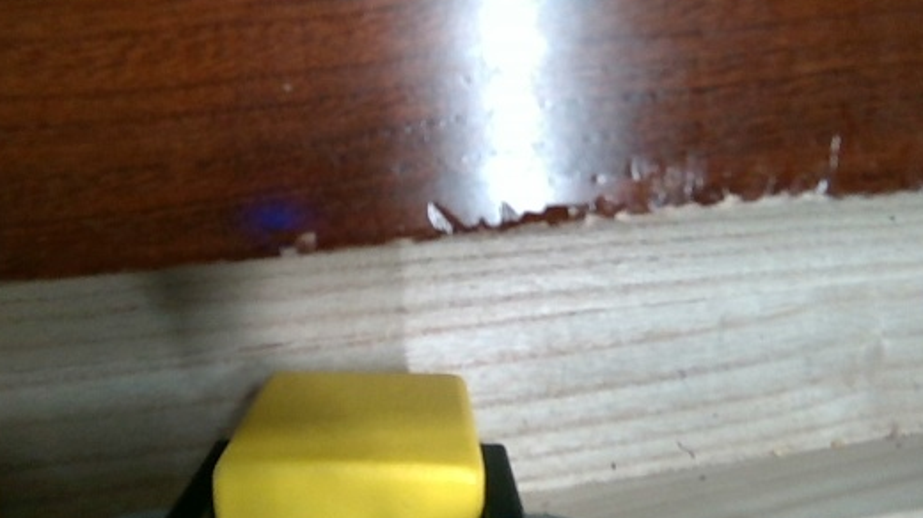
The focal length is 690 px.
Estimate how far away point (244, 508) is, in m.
0.123
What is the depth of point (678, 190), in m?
0.117
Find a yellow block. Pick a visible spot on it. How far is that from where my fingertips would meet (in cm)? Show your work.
Where the fingertips would meet: pixel (363, 481), depth ≈ 16.4 cm
Yellow block: pixel (352, 472), depth ≈ 12.4 cm
Forward = object depth - fingertip depth = 12.4 - 16.4 = -4.0 cm
Right of the fingertips ≈ 0.1 cm
Down from the fingertips ≈ -1.6 cm
Straight-line distance = sqrt(forward^2 + right^2 + down^2) = sqrt((-4.0)^2 + 0.1^2 + (-1.6)^2) = 4.3 cm
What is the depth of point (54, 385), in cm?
19.0
